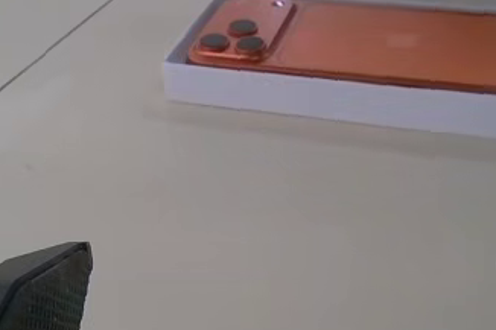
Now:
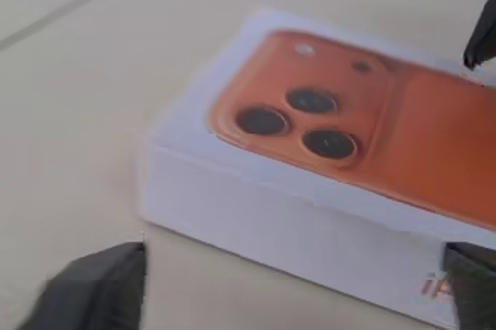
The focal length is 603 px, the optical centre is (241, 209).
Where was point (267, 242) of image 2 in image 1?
[239, 90]
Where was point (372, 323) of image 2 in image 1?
[305, 123]
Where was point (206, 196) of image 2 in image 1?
[200, 71]
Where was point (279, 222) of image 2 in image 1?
[241, 75]
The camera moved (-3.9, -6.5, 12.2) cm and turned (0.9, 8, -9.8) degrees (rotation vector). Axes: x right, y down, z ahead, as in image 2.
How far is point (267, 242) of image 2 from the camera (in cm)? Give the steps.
Same point in image 1: (239, 90)
Lens distortion: small
Corrected for the turn = (239, 90) rotated by (-0.9, -8, 9.8) degrees = (174, 93)
Shift in y = 93 − 242 = -149 px
Pixels from centre = 93 − 209 = -116 px
Depth = (focal length × move down − pixels from centre × move ahead) / shift = (603 × (-6.5) − (-116) × 12.2) / (-149) = (-3919.5 − (-1415.2)) / (-149) = -2504.3 / (-149) = 16.8 cm
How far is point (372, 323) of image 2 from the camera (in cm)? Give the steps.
Same point in image 1: (305, 123)
Lens distortion: small
Corrected for the turn = (305, 123) rotated by (-0.9, -8, 9.8) degrees = (234, 138)
Shift in y = 138 − 323 = -185 px
Pixels from centre = 138 − 209 = -71 px
Depth = (focal length × move down − pixels from centre × move ahead) / shift = (603 × (-6.5) − (-71) × 12.2) / (-185) = (-3919.5 − (-866.2)) / (-185) = -3053.3 / (-185) = 16.5 cm
